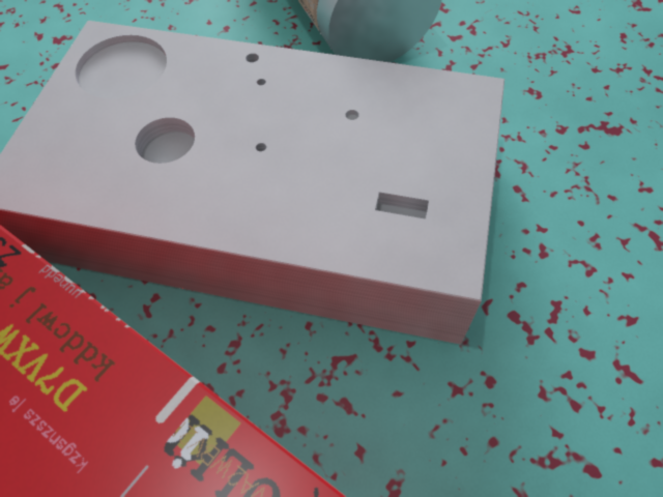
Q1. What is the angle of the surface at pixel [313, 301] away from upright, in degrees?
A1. 0

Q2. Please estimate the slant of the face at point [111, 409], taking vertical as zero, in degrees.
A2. 90

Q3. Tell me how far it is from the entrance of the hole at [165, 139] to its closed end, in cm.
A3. 1

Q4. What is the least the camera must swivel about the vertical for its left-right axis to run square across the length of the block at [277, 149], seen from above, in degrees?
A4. 75

